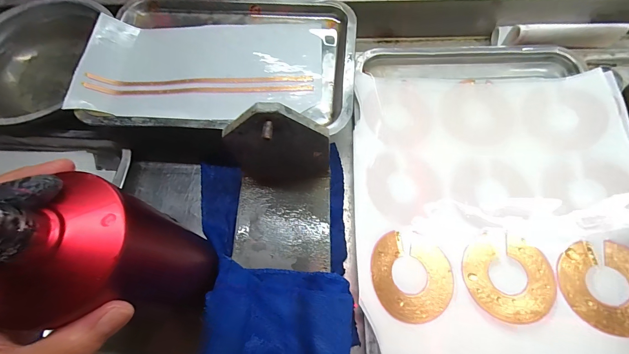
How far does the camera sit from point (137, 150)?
0.35 m

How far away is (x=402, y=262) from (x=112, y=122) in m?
0.33

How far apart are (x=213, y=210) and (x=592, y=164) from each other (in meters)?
0.42

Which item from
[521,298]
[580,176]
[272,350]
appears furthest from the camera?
[580,176]

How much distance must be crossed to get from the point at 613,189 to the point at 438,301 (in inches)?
8.70

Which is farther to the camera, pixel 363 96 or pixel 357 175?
pixel 363 96

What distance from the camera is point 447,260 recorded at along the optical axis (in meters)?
0.31

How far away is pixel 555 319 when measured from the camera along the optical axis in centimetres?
29.0

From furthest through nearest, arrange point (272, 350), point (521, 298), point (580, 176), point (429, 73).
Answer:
point (429, 73) > point (580, 176) > point (521, 298) > point (272, 350)

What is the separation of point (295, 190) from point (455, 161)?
0.606 ft

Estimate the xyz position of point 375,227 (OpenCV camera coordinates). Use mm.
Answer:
(61, 50, 315)

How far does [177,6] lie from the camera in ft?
1.33

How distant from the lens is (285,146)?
297 millimetres

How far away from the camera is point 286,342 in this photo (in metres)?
0.27

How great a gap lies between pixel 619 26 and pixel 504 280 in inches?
14.14

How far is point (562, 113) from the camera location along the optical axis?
1.212ft

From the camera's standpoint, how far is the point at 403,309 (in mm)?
290

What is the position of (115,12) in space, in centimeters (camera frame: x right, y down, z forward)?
(-26.2, -21.6, 39.4)

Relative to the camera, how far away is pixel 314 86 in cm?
34.6

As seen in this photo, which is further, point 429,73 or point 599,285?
point 429,73

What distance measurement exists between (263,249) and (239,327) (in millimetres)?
76

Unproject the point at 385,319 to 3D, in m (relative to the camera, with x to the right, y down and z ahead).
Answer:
(0.063, 0.127, 0.281)

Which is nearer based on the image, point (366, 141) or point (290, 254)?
point (290, 254)
